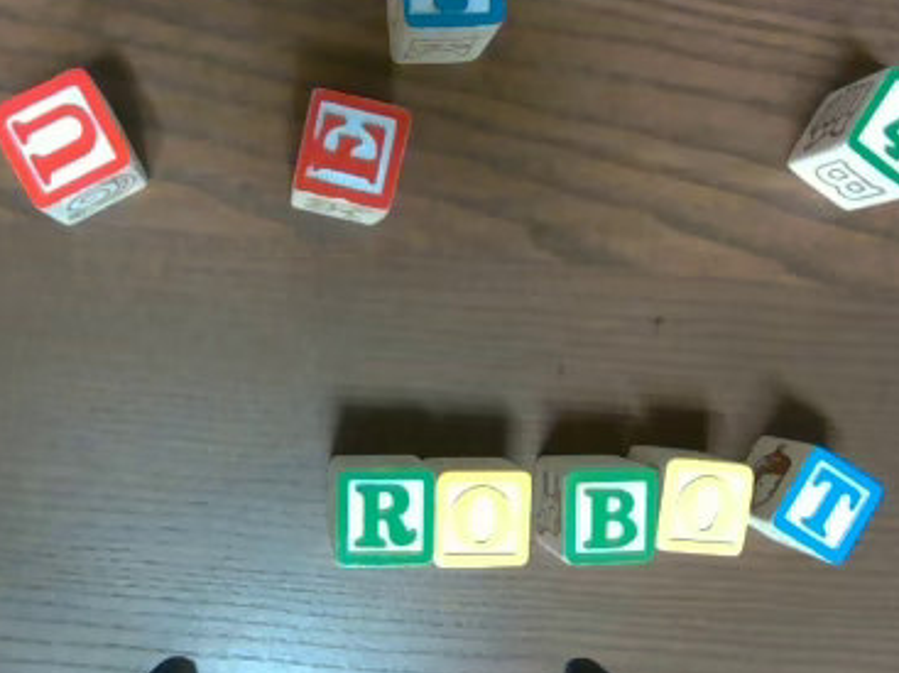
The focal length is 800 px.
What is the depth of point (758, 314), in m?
0.28
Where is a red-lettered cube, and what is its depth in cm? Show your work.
Position in the image: (57, 128)
Opposite edges: (18, 175), (118, 122)
Span in the image = √((118 − 18)² + (175 − 122)²) = 113 px
Actual span ≈ 3.1 cm
Distance = focal length × actual span / span in the image = 800 × 3.1 / 113 = 21.9 cm
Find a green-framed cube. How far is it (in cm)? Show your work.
Position in the image: (383, 485)
Opposite edges: (329, 511), (432, 511)
Span in the image = 432 − 329 = 103 px
Actual span ≈ 3.1 cm
Distance = focal length × actual span / span in the image = 800 × 3.1 / 103 = 24.1 cm
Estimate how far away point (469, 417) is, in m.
0.27
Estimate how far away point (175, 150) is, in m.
0.25
